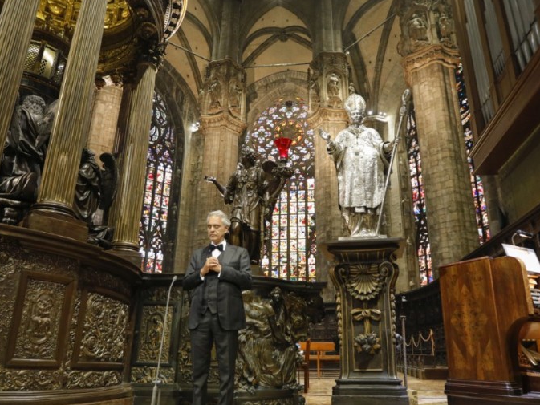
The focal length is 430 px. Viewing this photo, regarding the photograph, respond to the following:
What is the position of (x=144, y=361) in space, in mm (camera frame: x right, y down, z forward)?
(-1152, 1467, 4106)

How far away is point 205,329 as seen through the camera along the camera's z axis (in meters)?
2.80

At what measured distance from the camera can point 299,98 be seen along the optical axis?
66.6 ft

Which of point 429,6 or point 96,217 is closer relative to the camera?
point 96,217

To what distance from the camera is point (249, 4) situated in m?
17.8

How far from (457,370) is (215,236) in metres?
2.35

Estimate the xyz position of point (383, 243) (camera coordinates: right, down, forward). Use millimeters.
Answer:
(1022, 365, 3786)

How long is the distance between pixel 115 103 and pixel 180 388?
963 centimetres

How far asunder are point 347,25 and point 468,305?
633 inches

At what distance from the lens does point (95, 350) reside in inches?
140

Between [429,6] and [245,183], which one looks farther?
[429,6]

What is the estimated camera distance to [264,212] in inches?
227

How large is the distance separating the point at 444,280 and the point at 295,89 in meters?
17.6

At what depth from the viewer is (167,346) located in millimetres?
4081

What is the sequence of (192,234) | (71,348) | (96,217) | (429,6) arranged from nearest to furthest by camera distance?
(71,348) < (96,217) < (429,6) < (192,234)

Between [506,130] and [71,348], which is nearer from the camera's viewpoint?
[71,348]

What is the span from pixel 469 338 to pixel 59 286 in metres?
3.23

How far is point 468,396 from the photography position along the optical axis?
3.35 meters

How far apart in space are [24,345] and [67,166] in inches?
61.5

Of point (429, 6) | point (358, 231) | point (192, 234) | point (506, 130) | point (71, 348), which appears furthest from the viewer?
point (192, 234)

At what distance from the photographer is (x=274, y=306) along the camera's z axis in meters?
4.14

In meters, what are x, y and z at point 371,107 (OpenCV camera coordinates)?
(4.36, -4.07, 18.07)

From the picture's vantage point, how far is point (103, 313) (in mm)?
3681
